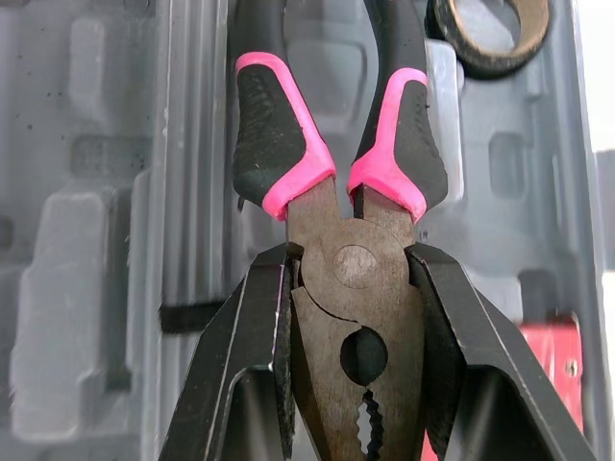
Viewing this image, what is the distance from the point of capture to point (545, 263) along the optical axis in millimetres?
118

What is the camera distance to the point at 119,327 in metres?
0.100

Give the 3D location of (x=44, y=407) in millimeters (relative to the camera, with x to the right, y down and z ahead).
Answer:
(-67, 45, 95)

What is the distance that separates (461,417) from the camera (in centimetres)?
6.0

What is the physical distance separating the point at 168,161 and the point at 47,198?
0.114 feet

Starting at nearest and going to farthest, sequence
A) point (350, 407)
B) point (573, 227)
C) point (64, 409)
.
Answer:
point (350, 407) → point (64, 409) → point (573, 227)

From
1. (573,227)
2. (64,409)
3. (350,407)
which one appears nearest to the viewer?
(350,407)

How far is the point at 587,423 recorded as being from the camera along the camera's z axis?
4.44 inches

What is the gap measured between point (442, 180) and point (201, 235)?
0.199 ft

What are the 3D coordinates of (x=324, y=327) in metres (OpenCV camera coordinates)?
(0.003, 0.019, 0.072)

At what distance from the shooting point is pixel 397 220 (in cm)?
8.2

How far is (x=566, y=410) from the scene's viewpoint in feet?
0.172

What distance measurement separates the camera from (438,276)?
0.076 m

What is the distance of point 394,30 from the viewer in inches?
3.84

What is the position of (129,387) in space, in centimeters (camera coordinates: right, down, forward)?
(-4.7, 4.1, 9.9)

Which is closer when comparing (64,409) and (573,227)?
(64,409)

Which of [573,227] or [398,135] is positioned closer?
[398,135]

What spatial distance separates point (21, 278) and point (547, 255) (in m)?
0.151

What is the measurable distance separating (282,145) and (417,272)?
4.0cm

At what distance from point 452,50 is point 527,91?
30 mm

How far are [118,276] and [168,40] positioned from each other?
0.065m

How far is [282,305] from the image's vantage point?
0.236 ft

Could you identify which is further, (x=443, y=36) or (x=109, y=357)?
(x=443, y=36)
